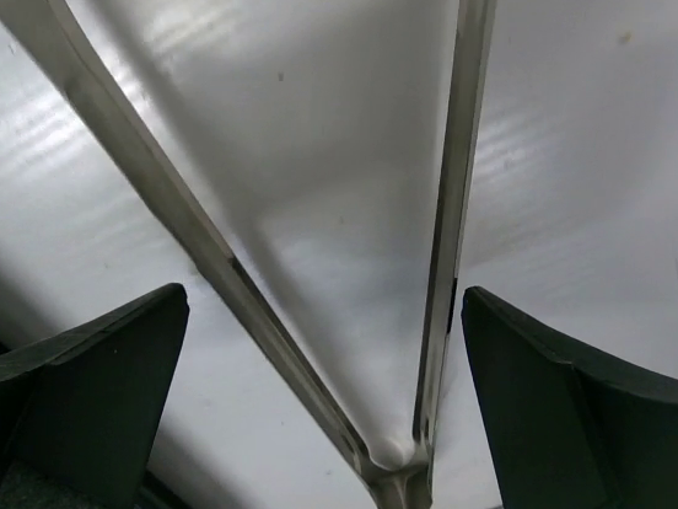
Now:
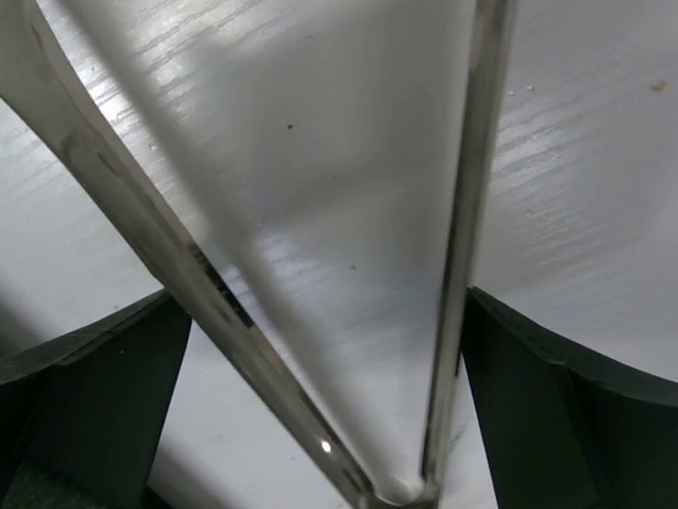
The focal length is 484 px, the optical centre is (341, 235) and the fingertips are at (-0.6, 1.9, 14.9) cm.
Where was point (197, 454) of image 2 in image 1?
[191, 427]
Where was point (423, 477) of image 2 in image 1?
[415, 439]
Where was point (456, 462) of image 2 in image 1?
[446, 417]
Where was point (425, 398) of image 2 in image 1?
[417, 359]
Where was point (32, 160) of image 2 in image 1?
[35, 126]
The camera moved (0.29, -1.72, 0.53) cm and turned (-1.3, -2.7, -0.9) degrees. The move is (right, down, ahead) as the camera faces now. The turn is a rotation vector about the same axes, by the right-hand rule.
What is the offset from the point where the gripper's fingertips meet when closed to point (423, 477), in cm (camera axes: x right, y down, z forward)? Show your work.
Same point in image 1: (415, 439)
Lens distortion: small
Without the rotation = (415, 439) rotated by (1.3, 2.7, 0.9) degrees = (435, 429)
Shift in y = 429 − 477 = -48 px
Pixels from centre = 429 − 235 = 194 px
Depth = (focal length × move down − pixels from centre × move ahead) ÷ shift = (484 × (-1.72) − 194 × 0.53) ÷ (-48) = (-832.48 − 102.82) ÷ (-48) = -935.3 ÷ (-48) = 19.5 cm
Right of the camera ≈ 3.3 cm
Down from the camera ≈ 9.9 cm
Offset = (right, down, depth) − fingertips = (3.3, 9.9, 19.5) − (-0.6, 1.9, 14.9) = (3.9, 8.0, 4.6) cm
Between the fingers? no
